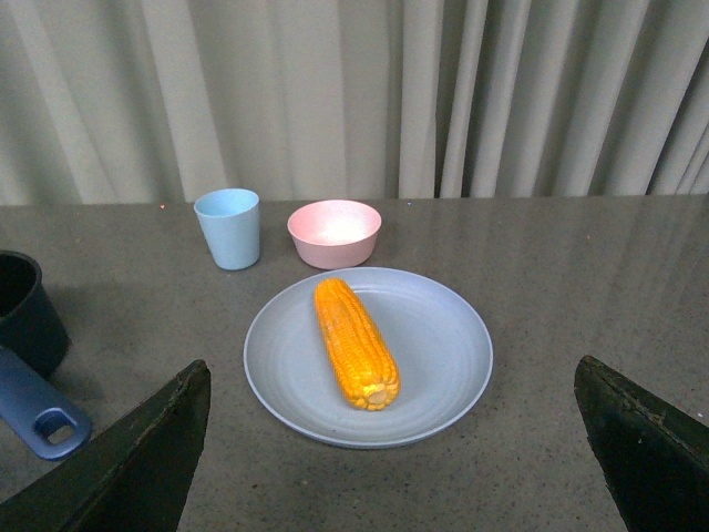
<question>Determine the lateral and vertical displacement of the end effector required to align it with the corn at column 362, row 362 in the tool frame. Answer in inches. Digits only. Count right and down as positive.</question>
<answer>(-0.1, 6.7)</answer>
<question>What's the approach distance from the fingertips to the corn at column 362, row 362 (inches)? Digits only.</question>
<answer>7.6</answer>
